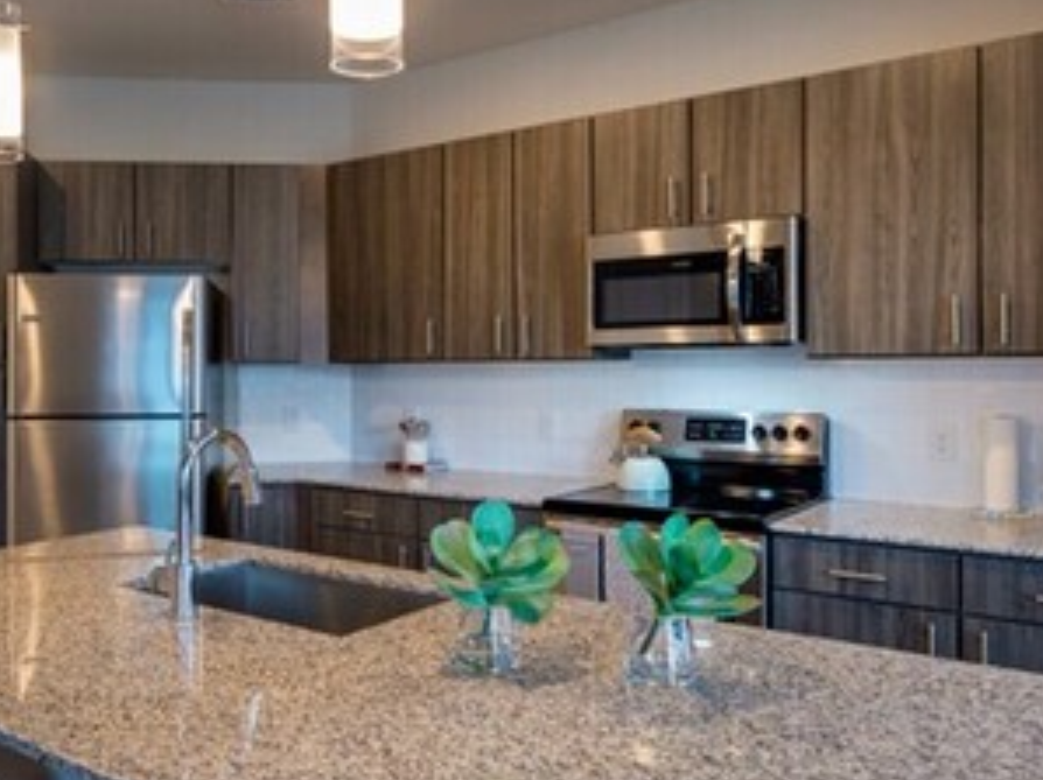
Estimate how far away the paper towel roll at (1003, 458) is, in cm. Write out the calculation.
Opposite edges: (1000, 413), (1000, 516)
Real size ≈ 29.6 cm
Size in pixels = 516 - 413 = 103 px
Focal length ≈ 1040 px
Distance = focal length × real size / size in pixels = 1040 × 29.6 / 103 = 298.9 cm
